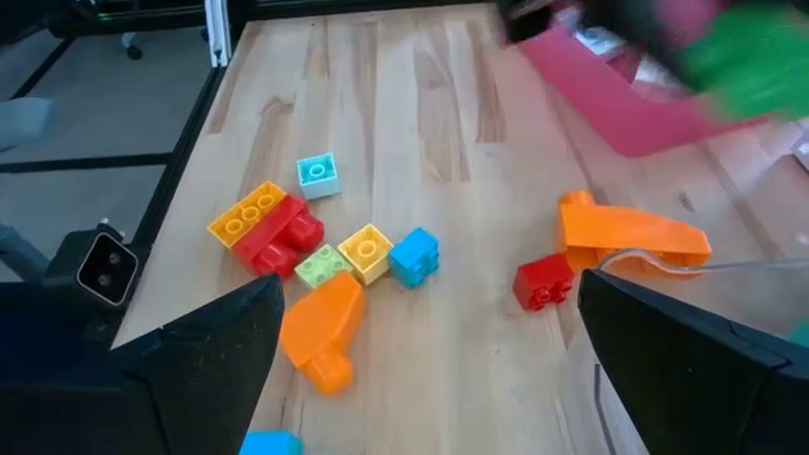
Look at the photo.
Input: width of the blue block seen at (319, 181)? Give it in centimetres. Digits only.
Output: 3.3
Input: What distance is the blue block seen at (319, 181) from the camera at? Give it in centimetres. Digits only.
Output: 35.0
Input: how far away is the blue block seen at (319, 181) from the orange block seen at (324, 317)
Give it in centimetres. Digits only.
Output: 13.1
